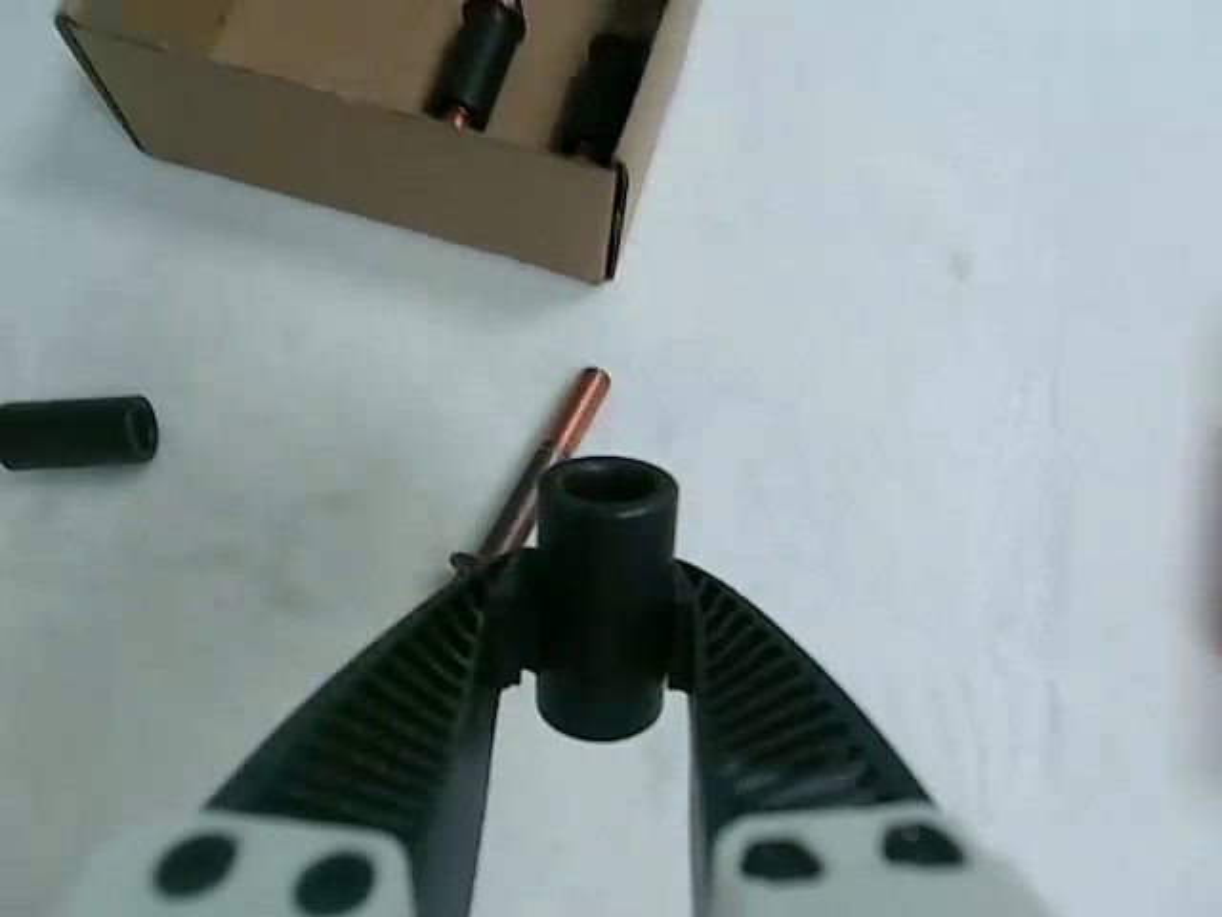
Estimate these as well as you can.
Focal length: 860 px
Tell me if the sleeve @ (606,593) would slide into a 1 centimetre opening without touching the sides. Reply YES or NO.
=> NO
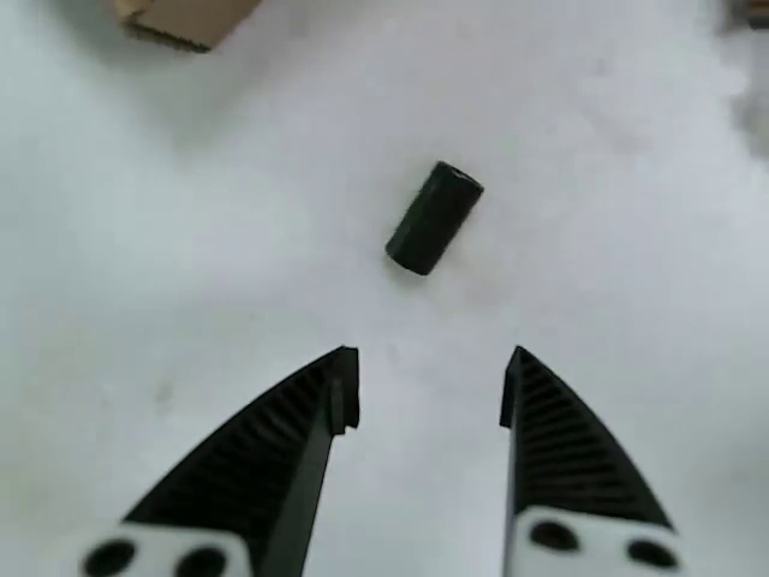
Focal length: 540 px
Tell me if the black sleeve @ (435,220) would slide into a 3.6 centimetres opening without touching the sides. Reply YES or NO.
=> YES
